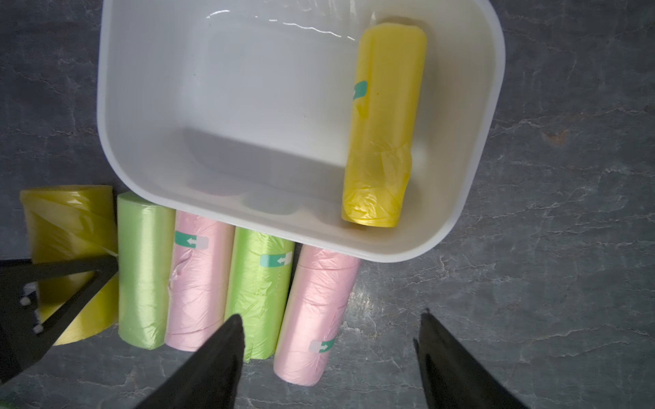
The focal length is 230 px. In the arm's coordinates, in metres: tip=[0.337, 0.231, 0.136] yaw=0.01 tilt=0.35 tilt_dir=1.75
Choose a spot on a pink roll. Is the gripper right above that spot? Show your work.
Pink roll: pixel (326, 270)
Where the gripper would land: (335, 255)
Offset right in the image ≈ -0.008 m
Offset up in the image ≈ -0.012 m
Image right, in the arm's axes = (cos(yaw), sin(yaw)) = (cos(0.01), sin(0.01)) = (1.000, 0.010)
Image up, in the arm's axes = (-sin(yaw), cos(yaw)) = (-0.010, 1.000)
Move = offset right * image right + offset up * image up = -0.008 * (1.000, 0.010) + (-0.012) * (-0.010, 1.000) = (-0.008, -0.012) m
Goal = tip + move = (0.337, 0.231) + (-0.008, -0.012) = (0.329, 0.219) m
Length of the move = sqrt((-0.008)^2 + (-0.012)^2) = 0.014 m
Lined up (within 0.02 m)? 0.014 < 0.02, so yes
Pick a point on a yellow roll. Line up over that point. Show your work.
Yellow roll: pixel (392, 44)
Where the gripper would land: (335, 255)
Offset right in the image ≈ 0.035 m
Offset up in the image ≈ 0.138 m
Image right, in the arm's axes = (cos(yaw), sin(yaw)) = (cos(0.01), sin(0.01)) = (1.000, 0.010)
Image up, in the arm's axes = (-sin(yaw), cos(yaw)) = (-0.010, 1.000)
Move = offset right * image right + offset up * image up = 0.035 * (1.000, 0.010) + 0.138 * (-0.010, 1.000) = (0.034, 0.138) m
Goal = tip + move = (0.337, 0.231) + (0.034, 0.138) = (0.371, 0.369) m
Length of the move = sqrt(0.034^2 + 0.138^2) = 0.142 m
Lined up to begin with (within 0.02 m)? 0.142 >= 0.02, so no
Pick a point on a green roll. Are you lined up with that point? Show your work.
Green roll: pixel (146, 220)
Where the gripper would land: (335, 255)
Offset right in the image ≈ -0.152 m
Offset up in the image ≈ 0.024 m
Image right, in the arm's axes = (cos(yaw), sin(yaw)) = (cos(0.01), sin(0.01)) = (1.000, 0.010)
Image up, in the arm's axes = (-sin(yaw), cos(yaw)) = (-0.010, 1.000)
Move = offset right * image right + offset up * image up = -0.152 * (1.000, 0.010) + 0.024 * (-0.010, 1.000) = (-0.152, 0.022) m
Goal = tip + move = (0.337, 0.231) + (-0.152, 0.022) = (0.185, 0.253) m
Length of the move = sqrt((-0.152)^2 + 0.022^2) = 0.154 m
Lined up (within 0.02 m)? 0.154 >= 0.02, so no
